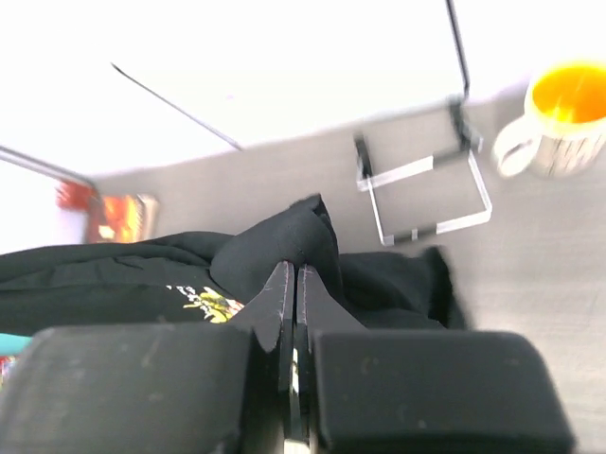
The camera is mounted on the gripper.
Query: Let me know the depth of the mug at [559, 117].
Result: 40.9 centimeters.
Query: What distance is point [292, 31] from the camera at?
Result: 42.4 centimeters.
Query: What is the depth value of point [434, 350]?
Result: 3.4 centimeters.
